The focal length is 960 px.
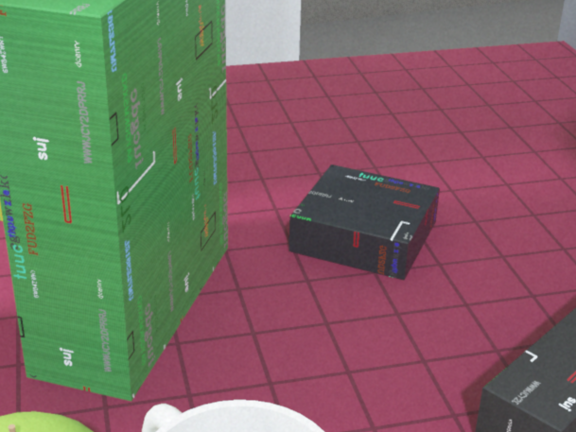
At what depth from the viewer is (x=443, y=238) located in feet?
2.080

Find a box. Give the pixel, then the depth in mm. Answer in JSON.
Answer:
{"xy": [364, 221], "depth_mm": 596}

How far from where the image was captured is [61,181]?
1.423ft

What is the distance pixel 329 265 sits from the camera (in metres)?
0.604

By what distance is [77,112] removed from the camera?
1.352ft

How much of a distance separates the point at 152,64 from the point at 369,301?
209 mm

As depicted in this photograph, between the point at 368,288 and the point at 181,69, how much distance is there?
187mm

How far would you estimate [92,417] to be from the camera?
1.588 feet

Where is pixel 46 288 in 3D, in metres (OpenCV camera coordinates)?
(-0.119, 0.036, 0.470)

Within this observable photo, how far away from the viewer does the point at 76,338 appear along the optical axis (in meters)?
0.482

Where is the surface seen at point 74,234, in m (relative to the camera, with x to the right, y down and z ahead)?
(-0.100, 0.009, 0.448)

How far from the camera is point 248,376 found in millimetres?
513

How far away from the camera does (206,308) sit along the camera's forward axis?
563 millimetres
